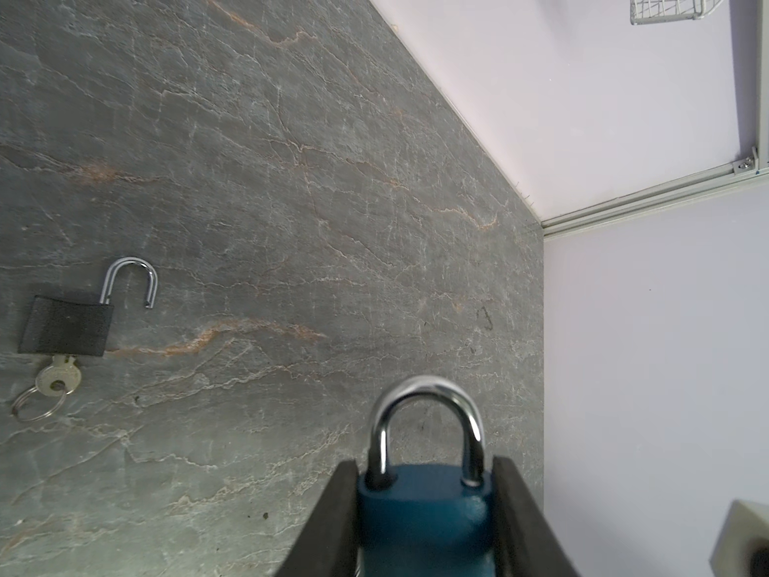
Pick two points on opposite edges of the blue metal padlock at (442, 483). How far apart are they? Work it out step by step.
Real span ≈ 3.4 cm
Edge pixels: (357, 487), (491, 482)
Span in pixels = √((491 - 357)² + (487 - 482)²) = 134 px
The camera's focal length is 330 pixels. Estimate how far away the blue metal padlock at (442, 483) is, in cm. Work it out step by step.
Depth = focal length · real span / span in pixels = 330 · 3.4 / 134 = 8.4 cm
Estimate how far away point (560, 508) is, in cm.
61.3
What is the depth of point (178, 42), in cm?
25.2
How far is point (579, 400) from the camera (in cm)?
65.5
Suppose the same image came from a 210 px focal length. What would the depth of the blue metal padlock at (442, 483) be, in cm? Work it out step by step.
Depth = focal length · real span / span in pixels = 210 · 3.4 / 134 = 5.3 cm
